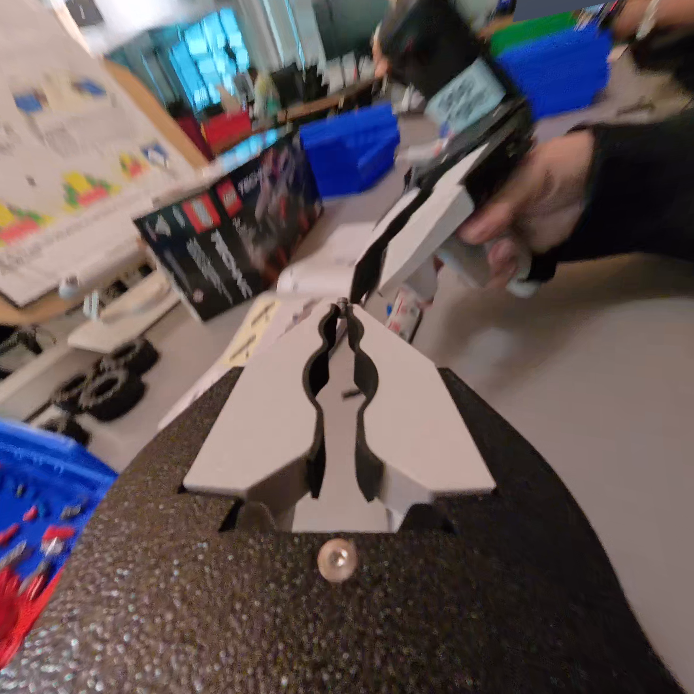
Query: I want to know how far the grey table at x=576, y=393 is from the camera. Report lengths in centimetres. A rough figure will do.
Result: 20cm
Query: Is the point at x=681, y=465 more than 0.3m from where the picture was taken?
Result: no
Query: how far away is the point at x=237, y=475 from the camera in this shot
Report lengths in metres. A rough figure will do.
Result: 0.07m
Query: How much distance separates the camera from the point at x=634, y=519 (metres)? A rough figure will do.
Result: 0.15m
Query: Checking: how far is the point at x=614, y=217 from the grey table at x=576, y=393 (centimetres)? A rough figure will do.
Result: 12cm
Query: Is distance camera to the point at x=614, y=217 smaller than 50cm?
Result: yes
